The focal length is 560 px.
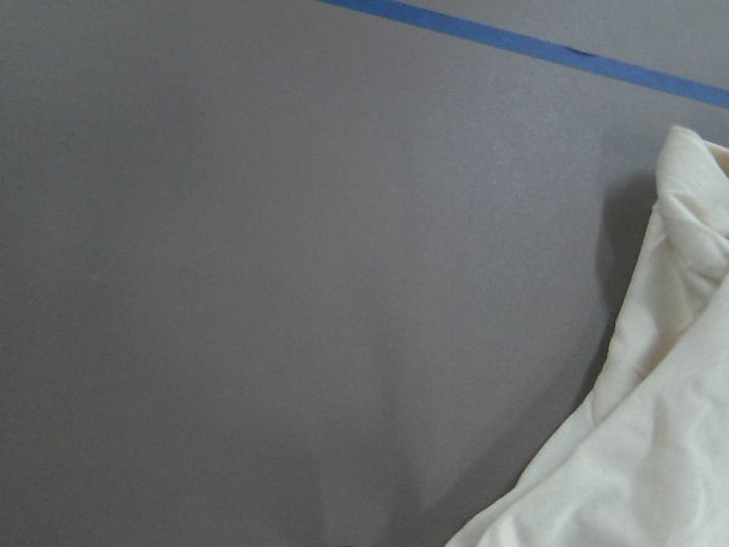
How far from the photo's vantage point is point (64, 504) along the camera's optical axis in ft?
0.526

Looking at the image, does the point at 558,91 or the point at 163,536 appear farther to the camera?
the point at 558,91

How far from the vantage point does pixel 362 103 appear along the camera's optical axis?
0.217m

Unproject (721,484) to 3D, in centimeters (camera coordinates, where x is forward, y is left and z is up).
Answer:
(17.6, -11.5, -6.8)

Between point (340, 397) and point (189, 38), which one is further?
point (189, 38)

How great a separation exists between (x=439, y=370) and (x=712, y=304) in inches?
3.76

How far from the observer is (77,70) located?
20.3 centimetres

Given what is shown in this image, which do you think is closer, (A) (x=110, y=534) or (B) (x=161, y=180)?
(A) (x=110, y=534)

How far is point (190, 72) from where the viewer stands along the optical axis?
210 millimetres

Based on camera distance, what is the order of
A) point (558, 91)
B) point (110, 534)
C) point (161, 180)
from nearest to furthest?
point (110, 534) → point (161, 180) → point (558, 91)

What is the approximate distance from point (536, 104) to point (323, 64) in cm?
8.8

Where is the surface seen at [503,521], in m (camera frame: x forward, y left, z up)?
(0.168, -0.042, -0.075)

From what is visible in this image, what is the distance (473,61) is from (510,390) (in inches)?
5.24

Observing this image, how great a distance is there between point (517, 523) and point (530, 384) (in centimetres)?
4.6

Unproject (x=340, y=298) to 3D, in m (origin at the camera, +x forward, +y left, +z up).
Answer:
(0.192, 0.008, -0.009)

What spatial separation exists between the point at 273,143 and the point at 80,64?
0.247 feet

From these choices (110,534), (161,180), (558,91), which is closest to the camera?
(110,534)

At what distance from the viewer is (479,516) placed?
0.173 metres

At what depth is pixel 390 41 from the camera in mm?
228

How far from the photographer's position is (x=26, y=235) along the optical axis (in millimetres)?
182

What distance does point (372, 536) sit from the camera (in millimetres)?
170

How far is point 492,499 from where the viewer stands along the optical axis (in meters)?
0.178

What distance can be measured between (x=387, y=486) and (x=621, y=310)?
107 mm
